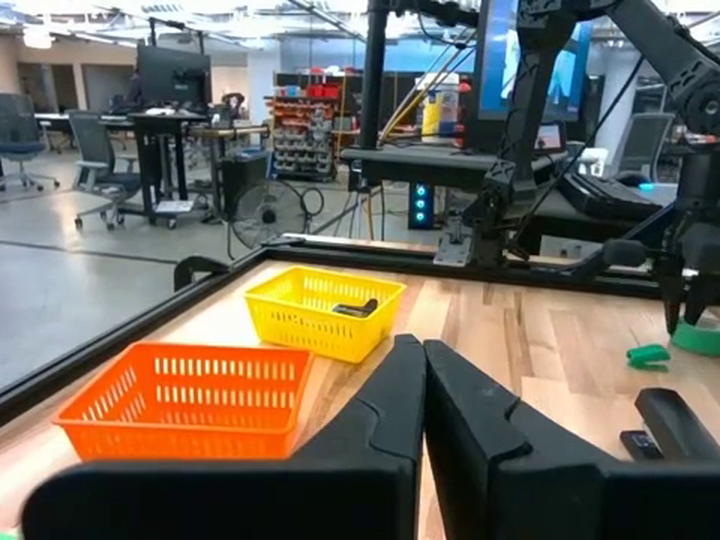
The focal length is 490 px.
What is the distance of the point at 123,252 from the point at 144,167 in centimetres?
82.3

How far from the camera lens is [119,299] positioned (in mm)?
2519

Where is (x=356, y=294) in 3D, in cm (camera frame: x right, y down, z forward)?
(-0.4, 3.2, 63.1)

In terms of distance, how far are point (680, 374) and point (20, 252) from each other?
143.58 inches

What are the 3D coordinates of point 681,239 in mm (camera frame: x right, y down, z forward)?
(348, -33, 510)

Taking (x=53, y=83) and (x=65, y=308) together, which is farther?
(x=53, y=83)

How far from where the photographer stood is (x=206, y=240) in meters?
3.344

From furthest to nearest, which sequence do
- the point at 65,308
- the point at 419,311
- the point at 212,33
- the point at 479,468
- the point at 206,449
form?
the point at 212,33
the point at 65,308
the point at 419,311
the point at 206,449
the point at 479,468

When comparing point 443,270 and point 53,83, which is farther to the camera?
point 53,83

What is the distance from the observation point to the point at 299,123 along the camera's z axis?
4.130 metres

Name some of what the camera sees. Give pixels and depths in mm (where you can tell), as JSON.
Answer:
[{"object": "black stapler", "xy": [677, 425], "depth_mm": 338}, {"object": "bench", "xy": [554, 338], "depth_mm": 601}, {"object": "small green block", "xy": [647, 356], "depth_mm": 529}, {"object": "orange basket", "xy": [186, 396], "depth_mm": 422}, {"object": "yellow basket", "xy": [326, 309]}, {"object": "green tape", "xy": [704, 338], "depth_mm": 570}]

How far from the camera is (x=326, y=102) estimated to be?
4.100 metres

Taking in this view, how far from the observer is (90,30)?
449.2 centimetres

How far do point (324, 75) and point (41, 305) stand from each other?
2820 mm

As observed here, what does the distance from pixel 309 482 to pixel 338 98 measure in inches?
169.69

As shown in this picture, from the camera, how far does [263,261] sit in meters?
0.847

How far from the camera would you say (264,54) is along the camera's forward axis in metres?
4.379

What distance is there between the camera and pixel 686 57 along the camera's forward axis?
1.668ft
